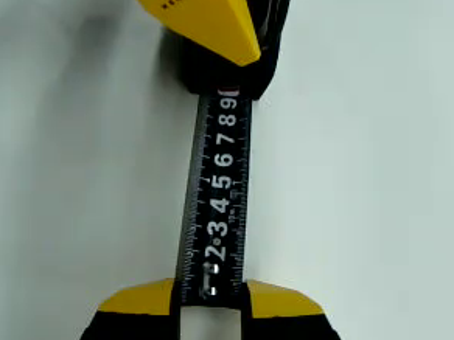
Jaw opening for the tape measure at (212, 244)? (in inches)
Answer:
1in.
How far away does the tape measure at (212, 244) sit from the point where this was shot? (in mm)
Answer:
116mm.
